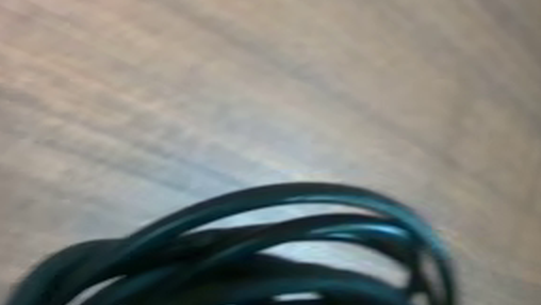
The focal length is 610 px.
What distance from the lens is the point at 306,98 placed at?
0.297 meters

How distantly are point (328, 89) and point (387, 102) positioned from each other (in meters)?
0.043

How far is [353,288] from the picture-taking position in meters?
0.113

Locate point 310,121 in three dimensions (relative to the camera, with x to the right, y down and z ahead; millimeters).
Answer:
(20, -15, 299)

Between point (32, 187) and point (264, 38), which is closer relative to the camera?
point (32, 187)

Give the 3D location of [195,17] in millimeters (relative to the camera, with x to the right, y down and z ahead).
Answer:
(-31, -56, 259)

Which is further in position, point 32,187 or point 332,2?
point 332,2

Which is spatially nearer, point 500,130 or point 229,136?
point 229,136

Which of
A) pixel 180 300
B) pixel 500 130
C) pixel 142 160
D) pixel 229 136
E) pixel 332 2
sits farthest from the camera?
pixel 500 130

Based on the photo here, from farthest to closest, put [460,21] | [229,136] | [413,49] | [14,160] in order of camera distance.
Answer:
[460,21] → [413,49] → [229,136] → [14,160]

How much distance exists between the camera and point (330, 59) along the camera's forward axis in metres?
0.304

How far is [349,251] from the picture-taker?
0.319m

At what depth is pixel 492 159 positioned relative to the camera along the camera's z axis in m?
0.392

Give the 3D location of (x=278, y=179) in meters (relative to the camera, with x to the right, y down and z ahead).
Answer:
(0.004, 0.013, 0.291)

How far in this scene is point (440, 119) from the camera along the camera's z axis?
0.357 m

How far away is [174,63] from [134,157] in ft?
0.137

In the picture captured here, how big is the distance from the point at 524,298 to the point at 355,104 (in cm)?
22.4

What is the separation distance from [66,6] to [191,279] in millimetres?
150

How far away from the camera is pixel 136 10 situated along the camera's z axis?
244 mm

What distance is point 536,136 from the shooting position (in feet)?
1.381

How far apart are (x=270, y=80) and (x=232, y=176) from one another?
1.87 inches

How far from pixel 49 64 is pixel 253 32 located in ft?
0.296

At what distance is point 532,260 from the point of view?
43.0 centimetres
